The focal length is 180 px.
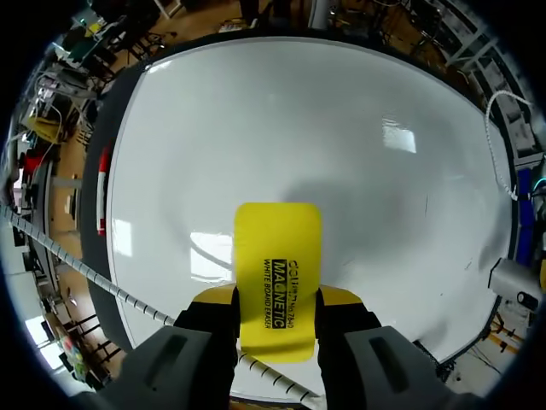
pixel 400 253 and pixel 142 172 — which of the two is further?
pixel 142 172

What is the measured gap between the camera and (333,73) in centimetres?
17.2

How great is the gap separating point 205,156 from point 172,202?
0.210ft

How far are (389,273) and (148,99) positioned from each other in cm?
41.2

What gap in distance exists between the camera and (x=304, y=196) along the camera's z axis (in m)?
0.17

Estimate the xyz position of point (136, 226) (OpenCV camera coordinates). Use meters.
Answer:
(-0.189, 0.024, 0.185)

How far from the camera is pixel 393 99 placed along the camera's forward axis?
16.7cm

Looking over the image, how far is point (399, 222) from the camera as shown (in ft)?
0.55

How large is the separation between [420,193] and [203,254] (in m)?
0.26

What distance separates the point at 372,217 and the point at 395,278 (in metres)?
0.08

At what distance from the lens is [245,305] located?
3.40 inches

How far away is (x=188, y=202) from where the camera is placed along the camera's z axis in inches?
7.11

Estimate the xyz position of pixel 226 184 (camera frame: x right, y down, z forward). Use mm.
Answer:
(-52, -26, 178)

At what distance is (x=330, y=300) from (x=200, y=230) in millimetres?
151

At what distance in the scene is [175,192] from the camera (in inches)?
7.16

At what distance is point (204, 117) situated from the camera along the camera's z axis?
18.2 centimetres

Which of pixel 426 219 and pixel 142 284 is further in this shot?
pixel 142 284

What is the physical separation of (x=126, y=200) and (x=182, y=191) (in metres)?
0.11

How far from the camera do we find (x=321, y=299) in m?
0.08

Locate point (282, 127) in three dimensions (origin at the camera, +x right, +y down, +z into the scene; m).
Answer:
(0.006, -0.085, 0.176)
